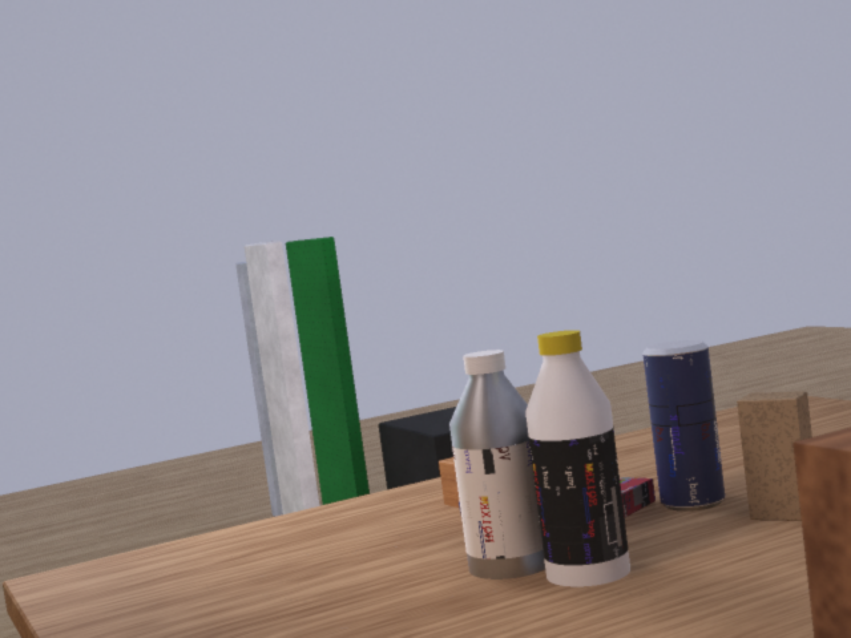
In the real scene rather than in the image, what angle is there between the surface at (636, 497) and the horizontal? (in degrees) 90
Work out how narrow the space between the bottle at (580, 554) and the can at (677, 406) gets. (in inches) 5.0
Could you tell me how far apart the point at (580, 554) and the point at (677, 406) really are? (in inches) 7.8
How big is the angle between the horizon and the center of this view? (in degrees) 5
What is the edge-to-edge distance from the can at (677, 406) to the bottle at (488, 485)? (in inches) 5.3
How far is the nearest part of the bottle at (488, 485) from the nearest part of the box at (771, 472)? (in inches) 6.3
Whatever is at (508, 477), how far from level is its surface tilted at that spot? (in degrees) 90
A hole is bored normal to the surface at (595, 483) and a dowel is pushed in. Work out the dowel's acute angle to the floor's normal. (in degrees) 90
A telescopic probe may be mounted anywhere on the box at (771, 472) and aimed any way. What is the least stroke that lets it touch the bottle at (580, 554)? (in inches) 5.0
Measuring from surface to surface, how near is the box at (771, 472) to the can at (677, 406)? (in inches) 1.4
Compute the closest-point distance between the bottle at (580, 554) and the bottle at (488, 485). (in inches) 0.2
